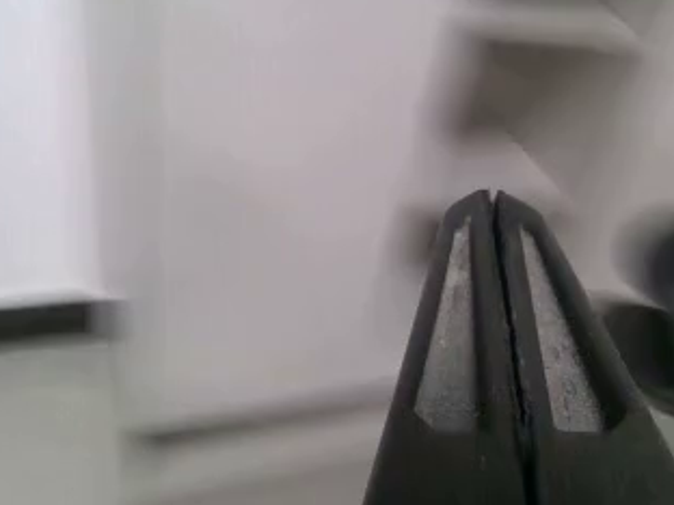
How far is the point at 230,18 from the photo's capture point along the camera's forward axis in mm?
392

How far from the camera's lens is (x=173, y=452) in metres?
0.739

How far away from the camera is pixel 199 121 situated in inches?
16.82

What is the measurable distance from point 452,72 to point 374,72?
6.0 cm

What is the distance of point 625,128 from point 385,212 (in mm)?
220

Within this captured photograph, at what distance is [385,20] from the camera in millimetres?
431

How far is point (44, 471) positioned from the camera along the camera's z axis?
0.723m

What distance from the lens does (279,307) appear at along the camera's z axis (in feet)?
1.892

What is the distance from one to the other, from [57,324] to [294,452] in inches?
11.18

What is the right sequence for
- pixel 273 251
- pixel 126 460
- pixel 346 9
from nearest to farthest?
pixel 346 9
pixel 273 251
pixel 126 460

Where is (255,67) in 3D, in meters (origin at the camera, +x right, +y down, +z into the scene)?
(-0.046, -0.107, 0.419)

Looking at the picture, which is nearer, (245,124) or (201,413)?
(245,124)

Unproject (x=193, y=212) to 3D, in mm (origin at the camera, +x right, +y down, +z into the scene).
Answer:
(-91, -26, 473)

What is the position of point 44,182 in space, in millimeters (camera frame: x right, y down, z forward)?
(-259, -63, 671)

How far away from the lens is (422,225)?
56.5 centimetres

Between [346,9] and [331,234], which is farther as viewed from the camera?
[331,234]

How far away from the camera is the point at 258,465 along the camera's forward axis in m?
0.765

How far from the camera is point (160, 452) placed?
741 mm

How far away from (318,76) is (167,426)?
1.122ft

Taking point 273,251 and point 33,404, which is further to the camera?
point 33,404

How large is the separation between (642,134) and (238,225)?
0.339 meters

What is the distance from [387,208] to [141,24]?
229 millimetres

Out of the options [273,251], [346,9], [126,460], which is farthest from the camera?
[126,460]
